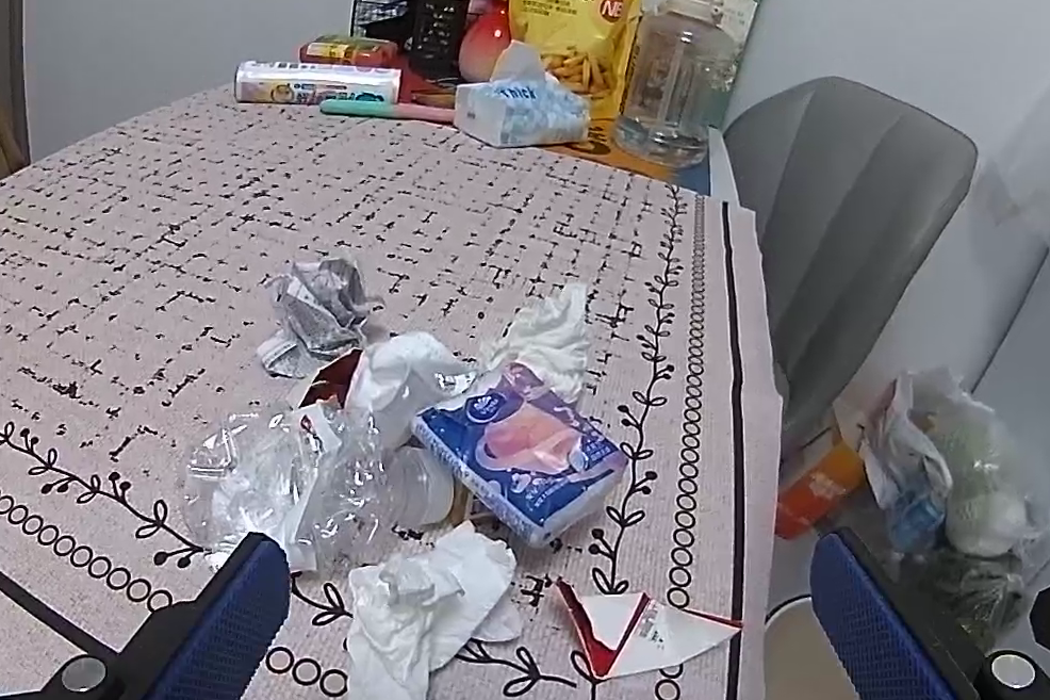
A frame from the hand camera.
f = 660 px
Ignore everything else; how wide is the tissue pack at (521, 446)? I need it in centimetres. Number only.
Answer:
6.6
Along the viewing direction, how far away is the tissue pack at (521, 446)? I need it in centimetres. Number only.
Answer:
24.5
